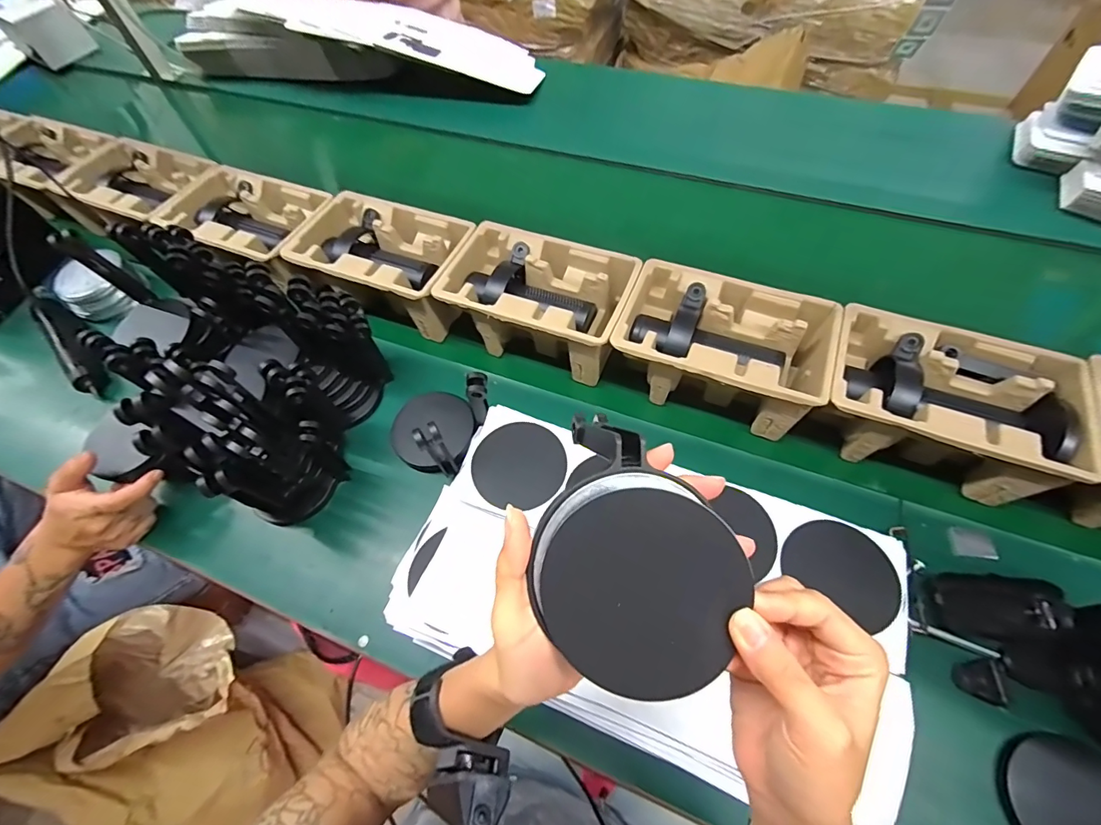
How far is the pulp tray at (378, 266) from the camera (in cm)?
65.5
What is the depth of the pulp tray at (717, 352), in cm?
54.8
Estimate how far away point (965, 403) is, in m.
0.443
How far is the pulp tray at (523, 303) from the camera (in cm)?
60.3
